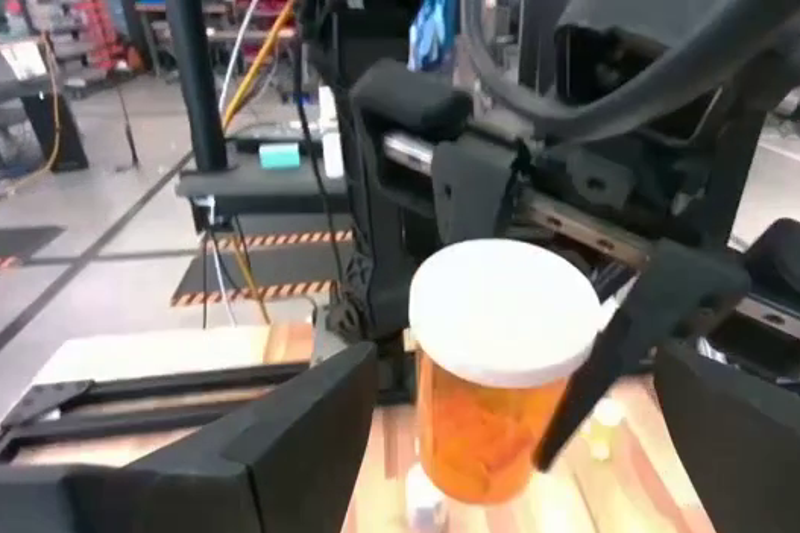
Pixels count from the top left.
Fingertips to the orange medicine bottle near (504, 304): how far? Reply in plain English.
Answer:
Straight-line range from the fingertips to the orange medicine bottle: 0.6 inches.
